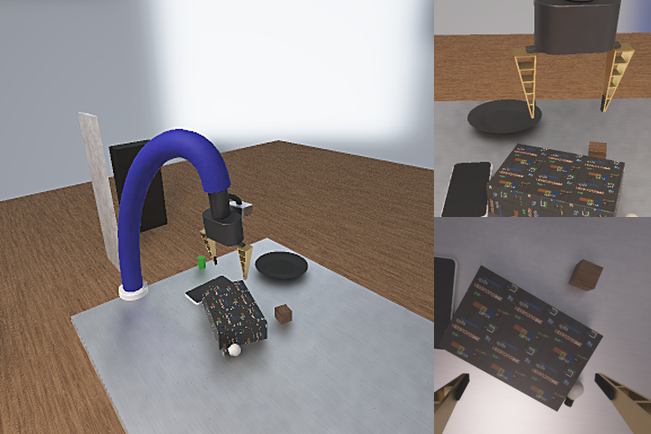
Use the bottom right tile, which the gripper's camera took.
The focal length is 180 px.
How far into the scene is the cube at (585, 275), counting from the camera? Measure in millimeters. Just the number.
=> 273
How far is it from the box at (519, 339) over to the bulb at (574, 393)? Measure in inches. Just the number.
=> 5.0
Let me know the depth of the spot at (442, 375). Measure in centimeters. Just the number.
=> 29.1
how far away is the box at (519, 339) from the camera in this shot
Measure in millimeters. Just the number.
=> 246
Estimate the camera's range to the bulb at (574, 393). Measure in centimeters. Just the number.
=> 29.2
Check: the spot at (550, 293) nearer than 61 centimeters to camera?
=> Yes.
